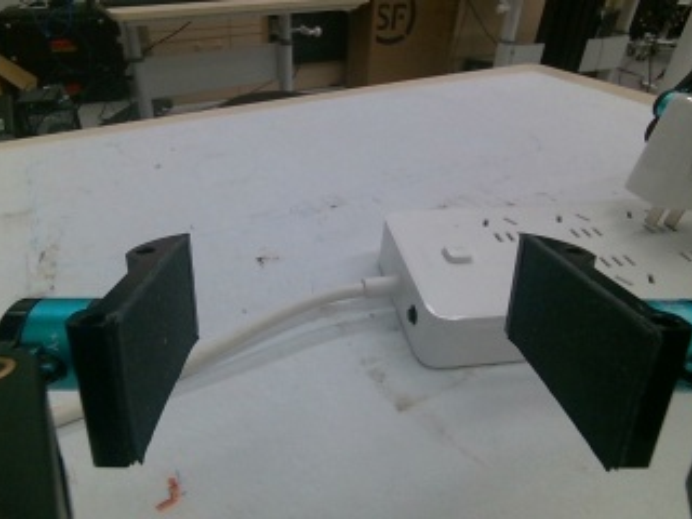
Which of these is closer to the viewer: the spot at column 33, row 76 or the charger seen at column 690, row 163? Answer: the charger seen at column 690, row 163
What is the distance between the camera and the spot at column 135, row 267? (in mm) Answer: 86 millimetres
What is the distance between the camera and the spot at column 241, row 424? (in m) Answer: 0.181 metres
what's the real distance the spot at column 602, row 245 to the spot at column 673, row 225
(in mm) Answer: 51 millimetres
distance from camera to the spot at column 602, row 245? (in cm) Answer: 24.4 centimetres
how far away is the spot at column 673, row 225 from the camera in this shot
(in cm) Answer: 26.1 centimetres
